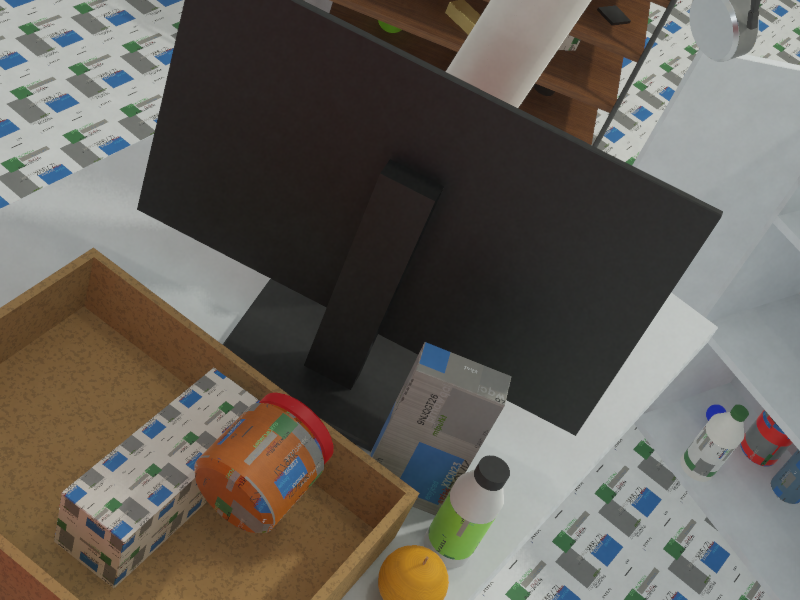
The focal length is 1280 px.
[INFO] larger camera distance point (706, 322) or the box near (147, 481): Point (706, 322)
[INFO] more distant: point (776, 185) or the jar near (264, 462): Point (776, 185)
[INFO] the bottle near (468, 512) distance from lens: 115.9 centimeters
[INFO] point (164, 399) depth (from camera): 124.7 centimeters
[INFO] point (399, 353) depth from viewpoint: 137.7 centimeters
[INFO] depth reading for point (444, 531): 119.1 centimeters
